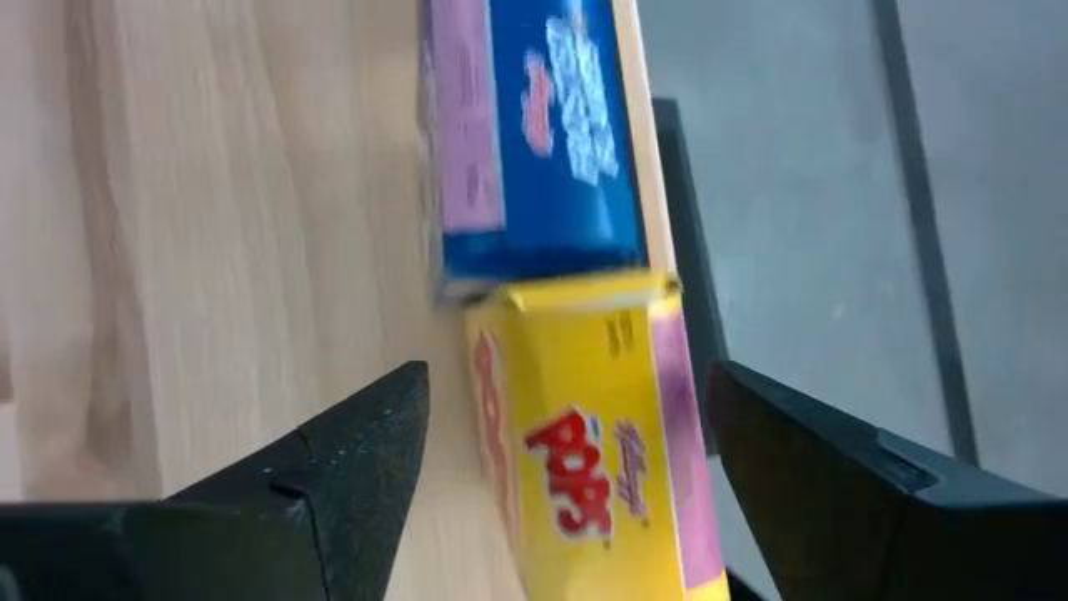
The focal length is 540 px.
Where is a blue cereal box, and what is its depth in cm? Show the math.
Pixel: (524, 106)
Edge pixels: (429, 146), (626, 121)
Size in the image = √((626 - 429)² + (146 - 121)²) = 199 px
Physical size ≈ 4.2 cm
Distance = focal length × physical size / size in the image = 540 × 4.2 / 199 = 11.4 cm
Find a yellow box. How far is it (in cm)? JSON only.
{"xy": [576, 339], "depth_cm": 10.5}
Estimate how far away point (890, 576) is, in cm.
6.1
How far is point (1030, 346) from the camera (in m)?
1.337
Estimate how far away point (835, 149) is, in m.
1.269
